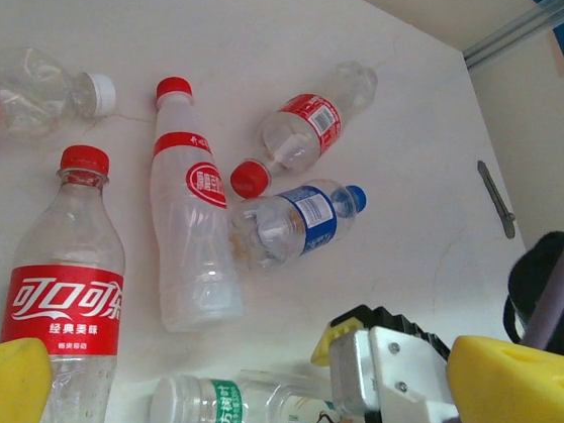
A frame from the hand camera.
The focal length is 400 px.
A laser rangefinder at the camera fires one pulse that strikes both the blue-labelled bottle at column 306, row 222 and the Coca-Cola bottle at column 64, row 292. Does the reflection off the blue-labelled bottle at column 306, row 222 come back later?
=> yes
Hauling the tall red-capped bottle at column 191, row 222 over to the Coca-Cola bottle at column 64, row 292, which side of the tall red-capped bottle at column 191, row 222 is the leading side, left or right?
=> left
If the camera faces along -z, as in OpenGL, which would have the larger z coordinate, the Coca-Cola bottle at column 64, row 292 or the blue-labelled bottle at column 306, row 222?
=> the Coca-Cola bottle
From the camera's view, which of the two is not the rightmost: the Coca-Cola bottle at column 64, row 292 or the blue-labelled bottle at column 306, row 222?
=> the Coca-Cola bottle
If this photo were printed and then turned round through a full circle, which side would the tall red-capped bottle at column 191, row 222 be on, right or left?
=> left
